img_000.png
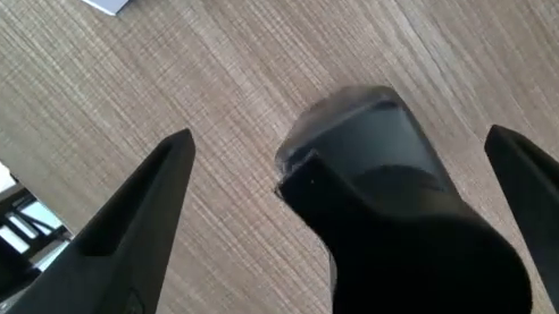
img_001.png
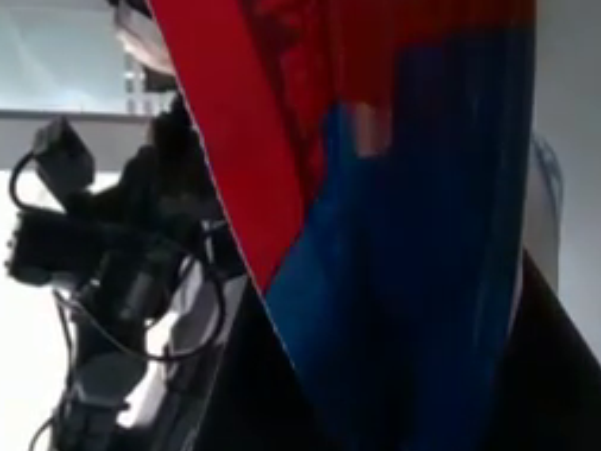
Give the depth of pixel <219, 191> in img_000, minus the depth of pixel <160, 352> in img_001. -42.1 centimeters
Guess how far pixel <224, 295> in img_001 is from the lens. Roughly 58.6 centimeters
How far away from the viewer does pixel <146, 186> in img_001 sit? Roughly 56.2 centimeters
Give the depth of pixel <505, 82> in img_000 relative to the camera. Roughly 16.3 centimeters
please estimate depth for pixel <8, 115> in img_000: Roughly 18.9 centimeters
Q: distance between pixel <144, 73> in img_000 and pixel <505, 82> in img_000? Roughly 16.8 centimeters
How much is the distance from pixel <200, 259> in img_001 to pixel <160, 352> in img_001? Roughly 8.9 centimeters
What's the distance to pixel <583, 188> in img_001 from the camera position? Roughly 176.4 centimeters
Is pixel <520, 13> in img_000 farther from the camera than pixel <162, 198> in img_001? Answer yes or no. No
